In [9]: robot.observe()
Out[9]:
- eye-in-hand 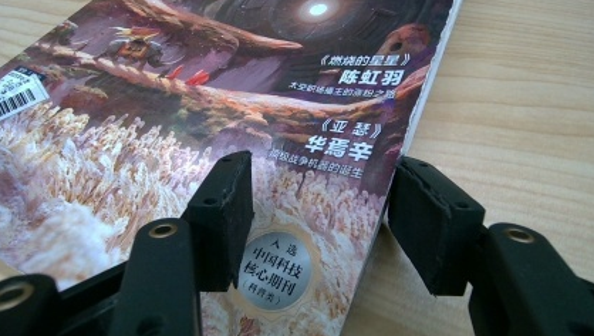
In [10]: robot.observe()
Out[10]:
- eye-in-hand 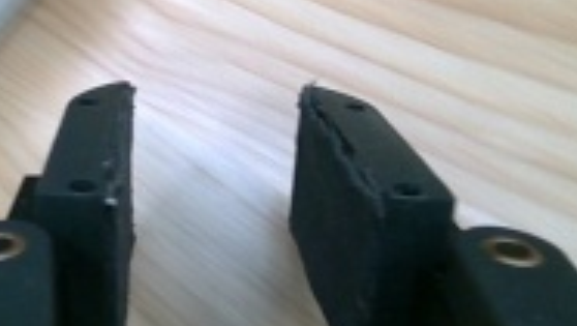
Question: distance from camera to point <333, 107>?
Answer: 9.1 cm

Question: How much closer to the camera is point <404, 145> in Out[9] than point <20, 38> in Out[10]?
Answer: 2.9 cm

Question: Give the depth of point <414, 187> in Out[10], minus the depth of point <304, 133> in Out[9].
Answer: -3.0 cm

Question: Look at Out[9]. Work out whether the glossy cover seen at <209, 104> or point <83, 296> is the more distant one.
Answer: the glossy cover seen at <209, 104>

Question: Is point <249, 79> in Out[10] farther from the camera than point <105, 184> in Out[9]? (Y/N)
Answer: Y

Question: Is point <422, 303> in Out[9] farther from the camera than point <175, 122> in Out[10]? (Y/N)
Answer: N

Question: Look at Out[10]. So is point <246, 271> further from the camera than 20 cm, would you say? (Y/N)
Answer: N

